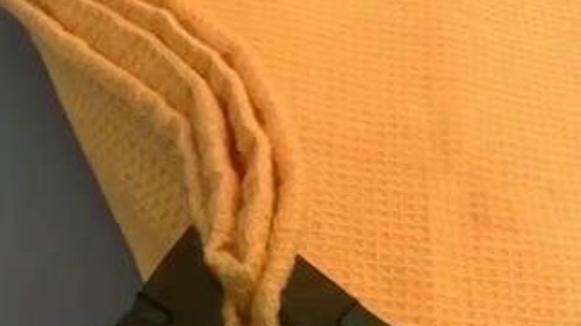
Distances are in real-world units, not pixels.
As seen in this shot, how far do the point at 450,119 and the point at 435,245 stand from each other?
0.045 meters

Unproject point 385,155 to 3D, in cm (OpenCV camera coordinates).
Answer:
(2.8, -0.2, 19.1)

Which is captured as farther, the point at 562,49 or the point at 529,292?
the point at 562,49

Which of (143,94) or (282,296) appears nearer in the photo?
(282,296)

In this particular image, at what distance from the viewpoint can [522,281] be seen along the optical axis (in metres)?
0.191

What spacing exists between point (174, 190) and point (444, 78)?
0.392 ft

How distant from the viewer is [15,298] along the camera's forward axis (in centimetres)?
15.1

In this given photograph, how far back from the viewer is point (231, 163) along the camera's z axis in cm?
11.6

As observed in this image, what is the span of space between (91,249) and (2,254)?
0.98 inches

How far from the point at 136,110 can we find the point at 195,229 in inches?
1.66

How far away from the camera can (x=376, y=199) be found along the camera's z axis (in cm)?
18.5

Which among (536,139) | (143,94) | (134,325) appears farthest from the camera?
(536,139)

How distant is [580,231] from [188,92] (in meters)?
0.142

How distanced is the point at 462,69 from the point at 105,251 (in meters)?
0.136

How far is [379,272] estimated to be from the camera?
17.6 centimetres

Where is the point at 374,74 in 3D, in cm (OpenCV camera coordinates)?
(2.7, -3.0, 20.2)

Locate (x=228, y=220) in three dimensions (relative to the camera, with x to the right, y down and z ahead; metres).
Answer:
(-0.011, 0.010, 0.102)

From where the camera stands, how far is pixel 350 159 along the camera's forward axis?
187mm

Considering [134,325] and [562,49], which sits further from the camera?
[562,49]

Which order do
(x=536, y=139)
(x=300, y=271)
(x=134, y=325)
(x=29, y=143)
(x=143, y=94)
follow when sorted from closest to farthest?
(x=134, y=325), (x=300, y=271), (x=143, y=94), (x=29, y=143), (x=536, y=139)

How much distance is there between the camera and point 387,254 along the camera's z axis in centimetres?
18.0

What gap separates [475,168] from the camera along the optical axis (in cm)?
20.0

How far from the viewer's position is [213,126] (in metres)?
0.119
